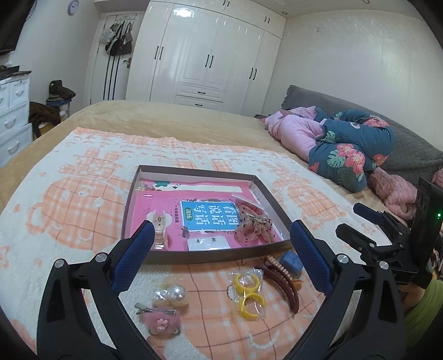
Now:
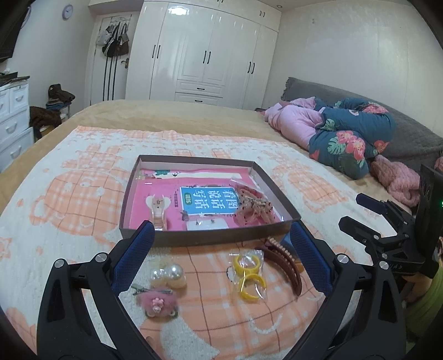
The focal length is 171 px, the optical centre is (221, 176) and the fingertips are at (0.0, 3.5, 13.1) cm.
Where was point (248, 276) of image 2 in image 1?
[248, 295]
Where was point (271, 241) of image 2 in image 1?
[270, 260]
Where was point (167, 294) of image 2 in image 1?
[171, 315]
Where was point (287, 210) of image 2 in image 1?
[287, 227]
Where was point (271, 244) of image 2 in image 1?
[271, 264]
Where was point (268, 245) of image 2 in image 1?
[268, 265]
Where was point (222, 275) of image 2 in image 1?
[223, 293]
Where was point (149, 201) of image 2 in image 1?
[150, 217]
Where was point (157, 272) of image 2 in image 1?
[160, 292]
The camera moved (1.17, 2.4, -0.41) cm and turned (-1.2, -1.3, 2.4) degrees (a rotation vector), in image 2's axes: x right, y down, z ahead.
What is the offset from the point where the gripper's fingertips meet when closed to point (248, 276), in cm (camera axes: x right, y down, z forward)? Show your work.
Same point in image 1: (248, 295)
Lens distortion: too large to triangulate
Depth by eye ≈ 19.0 cm
Right of the camera ≈ 3.5 cm
Down from the camera ≈ 12.8 cm
Offset = (right, down, depth) - fingertips = (3.5, 12.8, 19.0) - (0.0, 3.5, 13.1) = (3.5, 9.3, 5.9) cm
Is that point where the fingertips would close? no
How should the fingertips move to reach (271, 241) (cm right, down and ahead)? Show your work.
Same point in image 1: (270, 260)
Lens distortion: too large to triangulate
Depth by eye ≈ 25.8 cm
Right of the camera ≈ 8.2 cm
Down from the camera ≈ 10.6 cm
Offset = (right, down, depth) - fingertips = (8.2, 10.6, 25.8) - (0.0, 3.5, 13.1) = (8.2, 7.1, 12.7) cm
Is that point where the fingertips would close? no
